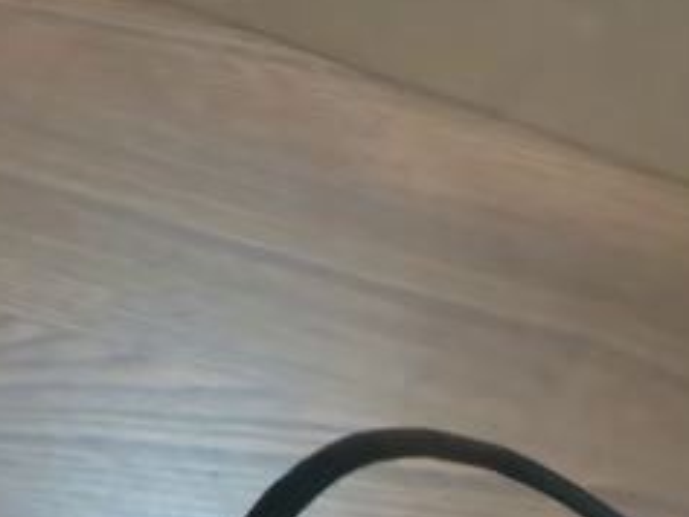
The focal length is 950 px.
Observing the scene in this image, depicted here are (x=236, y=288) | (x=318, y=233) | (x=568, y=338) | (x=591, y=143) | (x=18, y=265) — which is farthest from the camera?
(x=591, y=143)

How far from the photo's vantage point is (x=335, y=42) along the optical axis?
2.249 ft

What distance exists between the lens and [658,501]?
66.1cm

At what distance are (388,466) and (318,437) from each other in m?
0.049

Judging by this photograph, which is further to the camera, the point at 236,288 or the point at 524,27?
the point at 524,27

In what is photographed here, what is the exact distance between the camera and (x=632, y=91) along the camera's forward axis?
0.700 metres

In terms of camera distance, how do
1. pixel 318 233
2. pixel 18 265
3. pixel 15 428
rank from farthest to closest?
pixel 318 233 > pixel 18 265 > pixel 15 428

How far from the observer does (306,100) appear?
675 mm

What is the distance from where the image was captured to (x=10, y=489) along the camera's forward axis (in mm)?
495

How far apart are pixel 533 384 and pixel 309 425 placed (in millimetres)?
167

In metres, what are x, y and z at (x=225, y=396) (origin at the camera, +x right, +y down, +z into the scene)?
(-0.073, 0.084, 0.566)

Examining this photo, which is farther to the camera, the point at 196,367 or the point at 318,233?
the point at 318,233

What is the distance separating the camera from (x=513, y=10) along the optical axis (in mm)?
643

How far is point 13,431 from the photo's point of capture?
1.665 ft

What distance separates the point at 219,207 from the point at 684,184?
38.7 cm

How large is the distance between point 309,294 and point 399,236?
0.084 metres

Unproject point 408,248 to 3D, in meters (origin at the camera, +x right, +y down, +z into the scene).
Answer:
(0.041, -0.006, 0.660)

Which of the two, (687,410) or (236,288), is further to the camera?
(687,410)

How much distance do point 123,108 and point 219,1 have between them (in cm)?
10.6

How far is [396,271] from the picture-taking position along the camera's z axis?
25.53 inches

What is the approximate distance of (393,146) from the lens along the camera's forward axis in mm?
689

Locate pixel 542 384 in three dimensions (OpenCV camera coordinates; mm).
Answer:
(131, 87, 660)

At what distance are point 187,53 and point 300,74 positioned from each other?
8.3cm
